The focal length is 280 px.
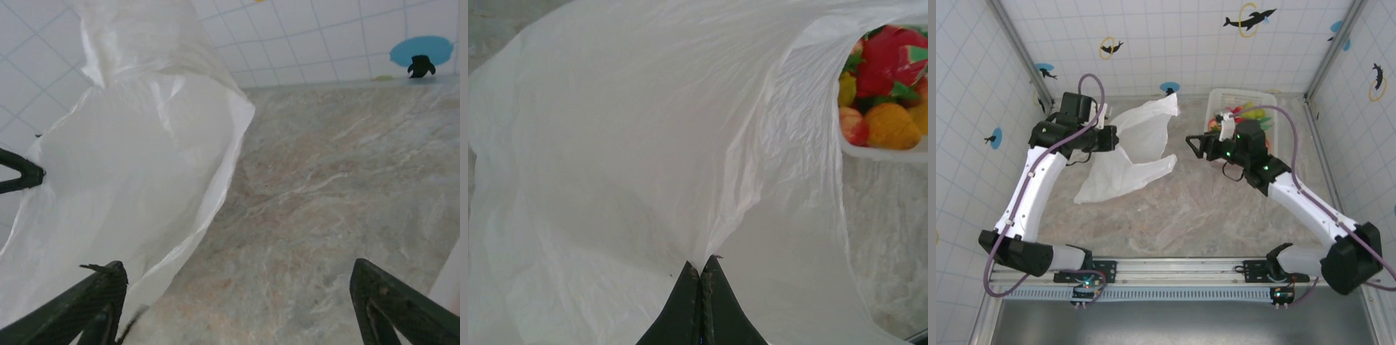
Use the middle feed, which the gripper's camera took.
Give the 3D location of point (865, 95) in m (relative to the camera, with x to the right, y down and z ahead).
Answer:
(0.248, -0.115, 0.410)

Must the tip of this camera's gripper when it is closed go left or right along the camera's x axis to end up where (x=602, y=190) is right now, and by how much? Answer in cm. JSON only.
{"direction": "left", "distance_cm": 11.7}

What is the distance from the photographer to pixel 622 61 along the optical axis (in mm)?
371

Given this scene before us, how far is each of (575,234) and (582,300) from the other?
7.7 centimetres

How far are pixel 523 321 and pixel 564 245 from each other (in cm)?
8.8

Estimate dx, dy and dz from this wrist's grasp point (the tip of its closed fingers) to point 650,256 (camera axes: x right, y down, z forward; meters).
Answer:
(-0.060, 0.070, 0.256)

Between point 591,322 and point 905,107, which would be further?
point 905,107

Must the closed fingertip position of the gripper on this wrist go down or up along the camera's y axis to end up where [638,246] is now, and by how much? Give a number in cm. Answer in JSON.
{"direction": "down", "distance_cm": 5.7}

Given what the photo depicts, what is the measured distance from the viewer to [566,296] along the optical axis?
1.056 feet

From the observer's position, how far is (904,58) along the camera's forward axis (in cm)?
36.8

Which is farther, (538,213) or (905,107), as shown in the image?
(905,107)

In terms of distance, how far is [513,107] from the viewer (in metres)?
0.347

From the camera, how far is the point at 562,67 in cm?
36.0

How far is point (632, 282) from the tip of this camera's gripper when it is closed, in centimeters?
27.7

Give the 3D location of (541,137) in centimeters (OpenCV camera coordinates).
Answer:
(-19.2, -4.5, 34.6)

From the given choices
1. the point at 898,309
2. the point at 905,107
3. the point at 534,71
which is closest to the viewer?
the point at 534,71

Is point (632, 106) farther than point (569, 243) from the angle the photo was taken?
Yes

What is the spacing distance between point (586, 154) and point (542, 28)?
6.93 inches

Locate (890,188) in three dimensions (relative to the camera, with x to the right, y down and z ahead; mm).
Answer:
(353, 26, 510)

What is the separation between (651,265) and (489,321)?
0.181 metres

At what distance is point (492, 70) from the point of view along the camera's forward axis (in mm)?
343

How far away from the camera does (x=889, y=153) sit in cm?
37.5

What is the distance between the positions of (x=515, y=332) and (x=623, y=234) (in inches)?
6.05

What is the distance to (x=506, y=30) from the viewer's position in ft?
1.153

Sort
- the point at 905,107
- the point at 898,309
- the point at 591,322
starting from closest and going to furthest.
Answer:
the point at 591,322 → the point at 905,107 → the point at 898,309

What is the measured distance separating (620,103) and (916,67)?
15.68 inches

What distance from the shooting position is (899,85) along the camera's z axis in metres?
0.379
